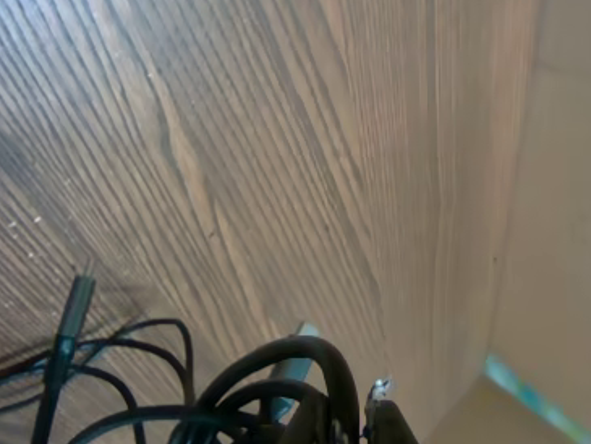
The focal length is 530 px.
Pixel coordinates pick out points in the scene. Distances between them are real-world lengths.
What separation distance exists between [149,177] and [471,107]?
32.5 centimetres

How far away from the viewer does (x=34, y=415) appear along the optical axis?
32.7 centimetres

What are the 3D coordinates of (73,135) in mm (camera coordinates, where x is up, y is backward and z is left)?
(40, -260, 102)

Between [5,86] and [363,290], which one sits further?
[363,290]

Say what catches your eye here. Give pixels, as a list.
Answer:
- cords (165,422)

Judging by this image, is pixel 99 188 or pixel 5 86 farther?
pixel 99 188

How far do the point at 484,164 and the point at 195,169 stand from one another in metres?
0.375

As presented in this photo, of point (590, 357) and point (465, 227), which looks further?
point (590, 357)

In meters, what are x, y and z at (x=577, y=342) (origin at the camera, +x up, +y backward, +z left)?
(-0.189, -0.770, -0.441)

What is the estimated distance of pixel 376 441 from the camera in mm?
73

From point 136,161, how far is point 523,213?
0.562 metres

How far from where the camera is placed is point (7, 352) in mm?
294

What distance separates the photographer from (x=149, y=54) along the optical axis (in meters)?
0.264

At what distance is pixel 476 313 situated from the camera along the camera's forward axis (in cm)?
82.8

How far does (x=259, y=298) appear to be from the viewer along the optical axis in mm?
418

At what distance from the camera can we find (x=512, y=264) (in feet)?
2.549

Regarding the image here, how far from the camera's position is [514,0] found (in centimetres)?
45.0

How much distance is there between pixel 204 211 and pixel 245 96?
0.246ft
